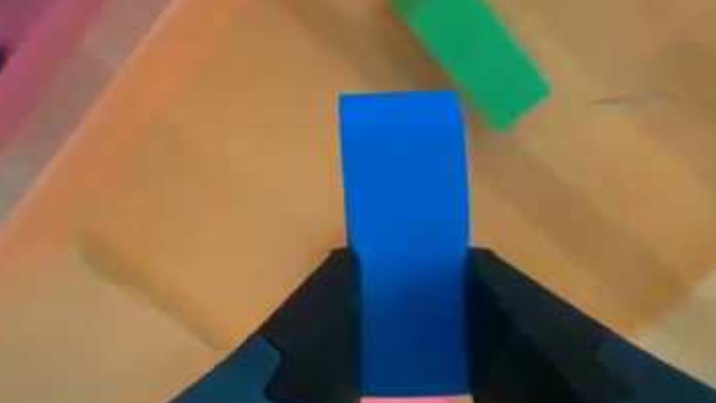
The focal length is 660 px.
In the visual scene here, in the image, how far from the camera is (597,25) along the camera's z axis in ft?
0.60

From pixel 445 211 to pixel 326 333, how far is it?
33 millimetres

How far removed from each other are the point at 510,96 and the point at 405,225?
0.306 feet

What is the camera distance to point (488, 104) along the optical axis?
0.592 feet

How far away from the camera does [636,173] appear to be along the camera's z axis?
0.20 meters

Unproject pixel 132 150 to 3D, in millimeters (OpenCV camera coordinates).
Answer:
(-66, -15, 190)

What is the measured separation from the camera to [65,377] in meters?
0.22

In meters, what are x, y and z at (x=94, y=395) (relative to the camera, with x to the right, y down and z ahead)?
(-0.089, 0.066, 0.225)

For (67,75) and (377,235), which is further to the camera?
(67,75)

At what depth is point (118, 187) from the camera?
0.640 ft

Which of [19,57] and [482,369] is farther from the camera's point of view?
[19,57]

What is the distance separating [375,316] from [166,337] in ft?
0.45

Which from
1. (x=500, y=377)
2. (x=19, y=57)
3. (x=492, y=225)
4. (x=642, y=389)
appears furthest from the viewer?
(x=492, y=225)

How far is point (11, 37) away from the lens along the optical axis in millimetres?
176

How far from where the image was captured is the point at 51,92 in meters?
0.18

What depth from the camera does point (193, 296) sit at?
0.693ft

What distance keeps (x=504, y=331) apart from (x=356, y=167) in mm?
33

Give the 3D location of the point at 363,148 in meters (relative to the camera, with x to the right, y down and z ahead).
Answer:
(0.001, -0.008, 0.100)

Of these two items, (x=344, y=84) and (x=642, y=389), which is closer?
(x=642, y=389)

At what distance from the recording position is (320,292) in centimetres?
8.8

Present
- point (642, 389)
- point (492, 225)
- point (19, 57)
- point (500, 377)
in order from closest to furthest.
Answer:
point (642, 389) < point (500, 377) < point (19, 57) < point (492, 225)

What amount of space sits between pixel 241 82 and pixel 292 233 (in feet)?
0.16

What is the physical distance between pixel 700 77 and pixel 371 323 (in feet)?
0.47
